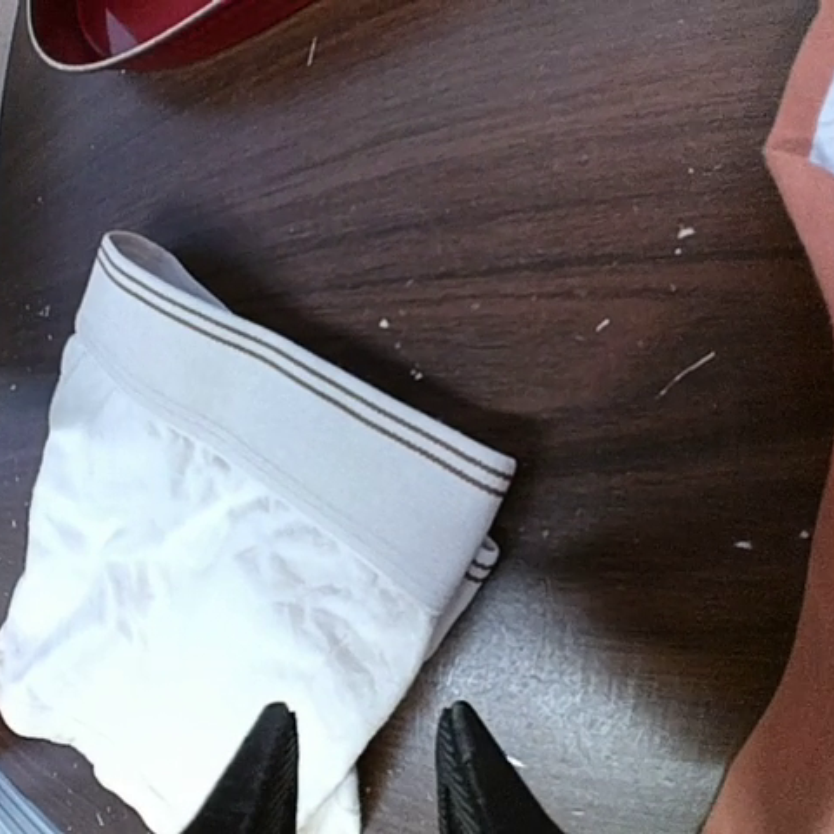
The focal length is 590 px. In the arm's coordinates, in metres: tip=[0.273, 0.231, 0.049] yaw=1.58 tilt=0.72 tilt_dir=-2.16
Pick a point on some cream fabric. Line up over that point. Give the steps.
Cream fabric: at (258, 534)
Going straight down, the gripper lands at: (472, 649)
Offset right in the picture ≈ -0.055 m
Offset up in the picture ≈ 0.024 m
Picture right, in the arm's axes = (cos(yaw), sin(yaw)) = (cos(1.58), sin(1.58)) = (-0.009, 1.000)
Picture up, in the arm's axes = (-sin(yaw), cos(yaw)) = (-1.000, -0.009)
Move = offset right × picture right + offset up × picture up = -0.055 × (-0.009, 1.000) + 0.024 × (-1.000, -0.009) = (-0.024, -0.055) m
Target = tip + move = (0.273, 0.231) + (-0.024, -0.055) = (0.249, 0.176) m
Length of the move = √((-0.024)² + (-0.055)²) = 0.060 m
Already lined up (within 0.02 m)? 0.060 ≥ 0.02, so no
